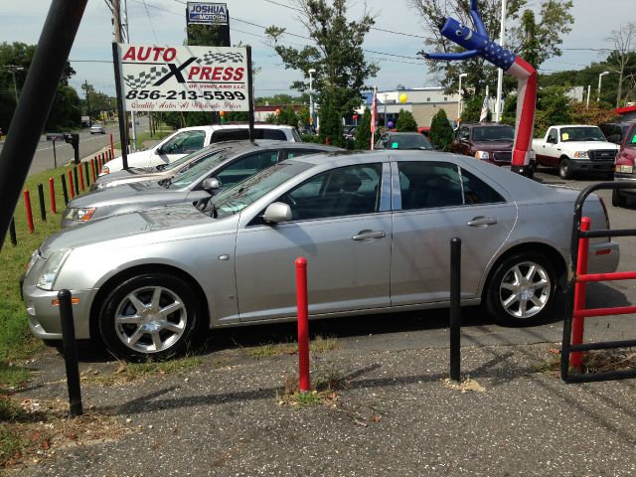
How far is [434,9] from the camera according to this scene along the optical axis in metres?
39.3

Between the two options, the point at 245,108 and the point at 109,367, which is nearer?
the point at 109,367

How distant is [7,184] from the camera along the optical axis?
3.00 metres

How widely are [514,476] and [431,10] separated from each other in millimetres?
40277

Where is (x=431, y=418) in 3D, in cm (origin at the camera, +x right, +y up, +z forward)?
(70, -110, 361)

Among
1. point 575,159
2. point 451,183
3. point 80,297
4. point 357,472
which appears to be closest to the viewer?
point 357,472

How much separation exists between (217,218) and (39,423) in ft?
6.60

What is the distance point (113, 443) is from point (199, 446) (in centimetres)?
49

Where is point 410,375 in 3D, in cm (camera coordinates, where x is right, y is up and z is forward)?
(66, -97, 421)

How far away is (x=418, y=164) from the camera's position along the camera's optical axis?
17.0 feet

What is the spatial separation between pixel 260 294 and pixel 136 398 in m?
1.24

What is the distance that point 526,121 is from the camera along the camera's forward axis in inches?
508

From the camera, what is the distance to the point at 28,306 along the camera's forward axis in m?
4.55

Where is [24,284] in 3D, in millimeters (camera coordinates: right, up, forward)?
(-2340, -368, 4707)

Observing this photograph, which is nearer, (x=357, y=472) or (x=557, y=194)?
(x=357, y=472)

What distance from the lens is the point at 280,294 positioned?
15.5 feet

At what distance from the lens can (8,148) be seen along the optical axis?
3012 mm

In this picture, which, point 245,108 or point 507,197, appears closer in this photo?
point 507,197

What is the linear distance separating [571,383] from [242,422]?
7.17 feet

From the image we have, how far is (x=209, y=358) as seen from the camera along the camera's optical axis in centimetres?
464

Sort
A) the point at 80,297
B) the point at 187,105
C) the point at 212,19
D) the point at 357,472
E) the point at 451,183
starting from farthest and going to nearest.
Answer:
the point at 212,19
the point at 187,105
the point at 451,183
the point at 80,297
the point at 357,472

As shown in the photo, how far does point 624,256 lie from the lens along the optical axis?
7.85 metres

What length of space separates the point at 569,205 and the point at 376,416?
2.98m
